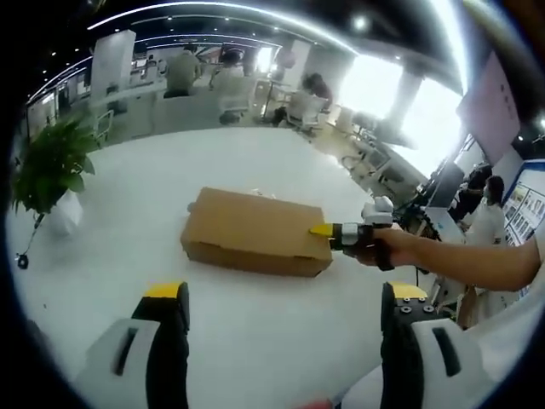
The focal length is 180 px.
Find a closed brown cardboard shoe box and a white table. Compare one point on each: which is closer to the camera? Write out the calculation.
Closed brown cardboard shoe box: at (254, 239), depth ≈ 33.5 cm
White table: at (255, 342), depth ≈ 26.7 cm
Compare the depths: 26.7 < 33.5
Closer to the camera: white table
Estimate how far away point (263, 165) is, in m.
0.706
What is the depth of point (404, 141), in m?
3.320
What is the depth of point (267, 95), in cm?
331.9
